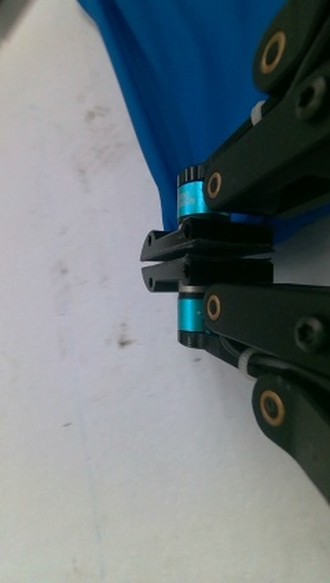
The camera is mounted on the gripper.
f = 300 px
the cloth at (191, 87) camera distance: 18 cm
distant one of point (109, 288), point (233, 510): point (109, 288)
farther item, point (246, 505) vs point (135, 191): point (135, 191)
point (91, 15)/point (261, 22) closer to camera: point (261, 22)
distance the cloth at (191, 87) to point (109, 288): 13 cm
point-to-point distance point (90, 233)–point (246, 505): 17 cm
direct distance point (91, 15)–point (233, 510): 37 cm
